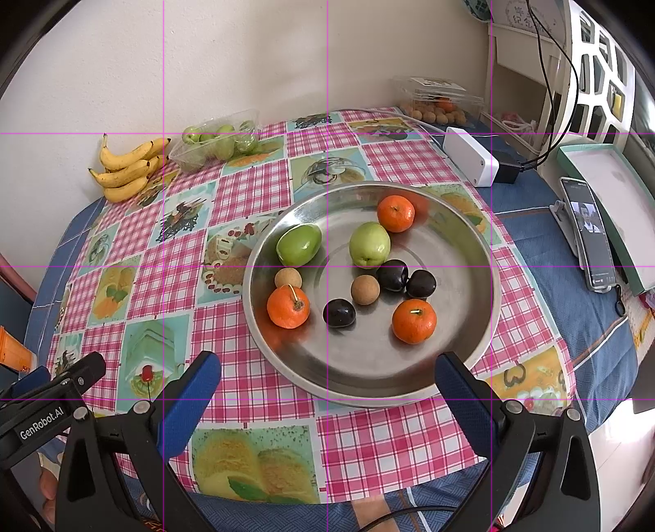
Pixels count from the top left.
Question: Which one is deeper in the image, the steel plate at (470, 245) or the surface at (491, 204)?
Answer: the surface at (491, 204)

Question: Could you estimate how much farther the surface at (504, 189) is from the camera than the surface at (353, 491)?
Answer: approx. 152 mm

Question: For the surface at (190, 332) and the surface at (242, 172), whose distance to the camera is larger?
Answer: the surface at (242, 172)

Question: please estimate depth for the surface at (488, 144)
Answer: approx. 362 mm

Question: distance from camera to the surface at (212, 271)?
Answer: approx. 275 mm

